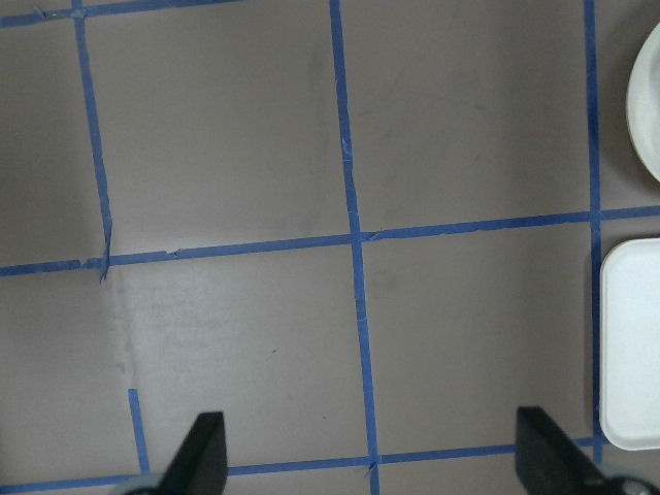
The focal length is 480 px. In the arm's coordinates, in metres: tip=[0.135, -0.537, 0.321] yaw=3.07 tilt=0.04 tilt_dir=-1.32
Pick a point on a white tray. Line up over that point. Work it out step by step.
White tray: at (631, 268)
Where the gripper would land: (349, 280)
Gap right in the picture ≈ 0.284 m
Gap up in the picture ≈ 0.008 m
Picture right, in the arm's axes = (cos(yaw), sin(yaw)) = (cos(3.07), sin(3.07)) = (-0.997, 0.072)
Picture up, in the arm's axes = (-sin(yaw), cos(yaw)) = (-0.072, -0.997)
Move = gap right · picture right + gap up · picture up = 0.284 · (-0.997, 0.072) + 0.008 · (-0.072, -0.997) = (-0.284, 0.012) m
New position = tip + move = (0.135, -0.537) + (-0.284, 0.012) = (-0.149, -0.525) m
Distance to move = √((-0.284)² + 0.012²) = 0.284 m
Lined up before the move (within 0.02 m)? 0.284 ≥ 0.02, so no
